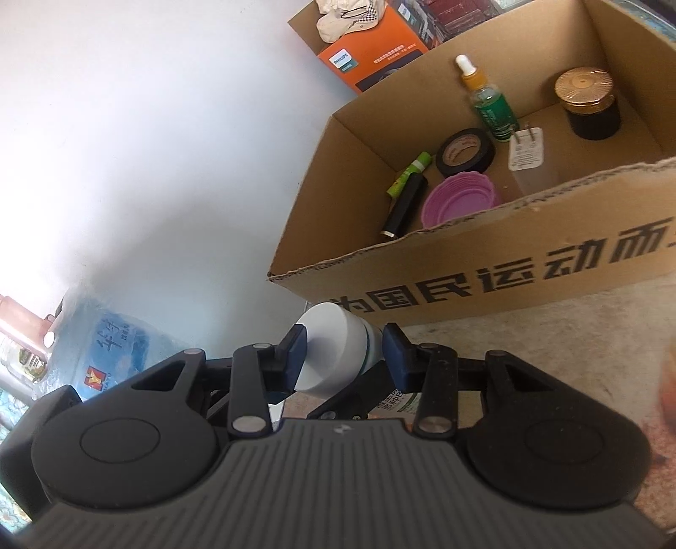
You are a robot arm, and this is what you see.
Checking: how far is the point at <259, 60> from my camera right now, in centimetres?
106.5 cm
In the actual world, the point at <402, 76> is how far from the point at <259, 60>, in centimetres?
107.8 cm
If you measured straight from the point at <547, 335> to the point at <444, 311> with a ruler, what would you get, in centimetres?
7.7 cm
Roughly how far is the point at <196, 60> from the point at <396, 21> in the actual scene, in centimetres?
74.0 cm
Tell me the distance between the camera and the point at <396, 21>. [centimetres]
91.8 cm
